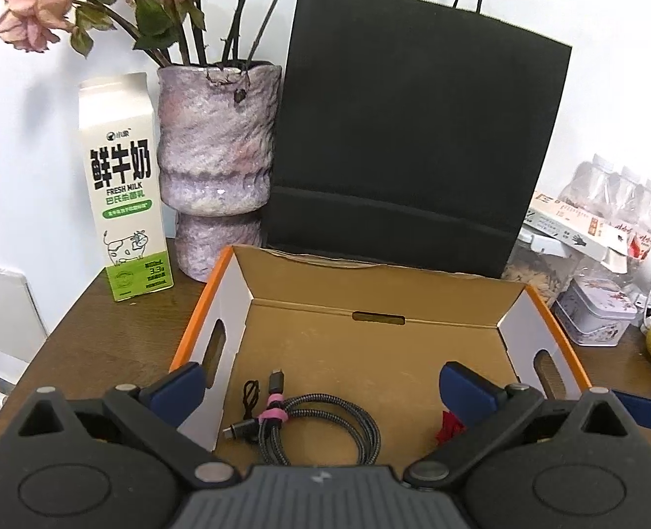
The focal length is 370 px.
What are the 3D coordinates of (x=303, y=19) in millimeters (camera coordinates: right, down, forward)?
(-19, -210, 265)

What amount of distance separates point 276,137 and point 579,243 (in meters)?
0.329

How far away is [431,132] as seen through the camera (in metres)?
0.303

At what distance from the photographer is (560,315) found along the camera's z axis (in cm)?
42.9

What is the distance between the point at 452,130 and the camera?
11.74 inches

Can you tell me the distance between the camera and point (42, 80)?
376 mm

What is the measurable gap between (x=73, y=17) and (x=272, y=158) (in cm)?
24.2

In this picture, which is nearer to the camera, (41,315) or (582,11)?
(582,11)

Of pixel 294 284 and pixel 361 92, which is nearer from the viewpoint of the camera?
pixel 361 92

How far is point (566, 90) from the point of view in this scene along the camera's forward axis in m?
0.352

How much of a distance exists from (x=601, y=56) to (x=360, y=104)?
0.351 m

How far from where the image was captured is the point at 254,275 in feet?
1.206

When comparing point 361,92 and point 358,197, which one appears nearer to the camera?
point 361,92

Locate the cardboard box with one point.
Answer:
(376, 291)

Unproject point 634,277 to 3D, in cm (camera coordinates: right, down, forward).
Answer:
(48.1, 1.5, 42.2)

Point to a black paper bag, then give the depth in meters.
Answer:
(416, 153), 0.315 meters

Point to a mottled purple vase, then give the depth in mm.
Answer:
(216, 163), 316 mm

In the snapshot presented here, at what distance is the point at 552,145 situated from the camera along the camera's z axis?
0.396 meters

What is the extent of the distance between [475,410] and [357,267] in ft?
0.839

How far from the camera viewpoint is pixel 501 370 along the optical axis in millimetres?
345

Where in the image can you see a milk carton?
(125,187)

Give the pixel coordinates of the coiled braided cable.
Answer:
(315,421)
